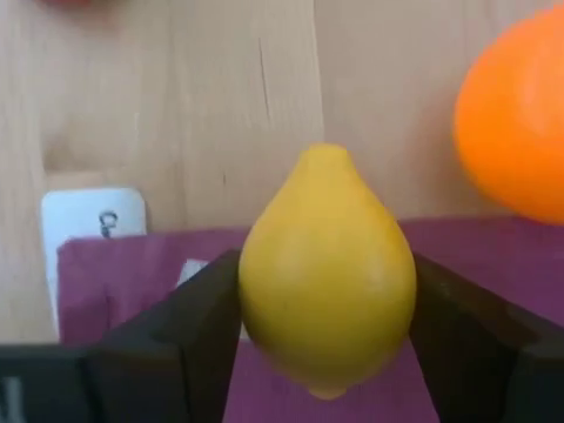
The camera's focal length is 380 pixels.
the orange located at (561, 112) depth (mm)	78
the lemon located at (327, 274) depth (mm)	82
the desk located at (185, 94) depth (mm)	126
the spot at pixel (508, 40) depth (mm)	87
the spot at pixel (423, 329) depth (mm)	88
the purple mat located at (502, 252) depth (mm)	116
